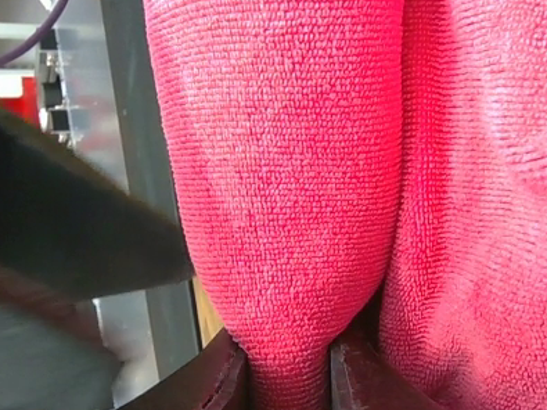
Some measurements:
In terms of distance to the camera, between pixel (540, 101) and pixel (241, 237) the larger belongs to pixel (241, 237).
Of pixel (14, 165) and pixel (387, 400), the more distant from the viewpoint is pixel (14, 165).
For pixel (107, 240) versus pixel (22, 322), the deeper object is pixel (107, 240).
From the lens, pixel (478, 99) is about 9.8 centimeters away.
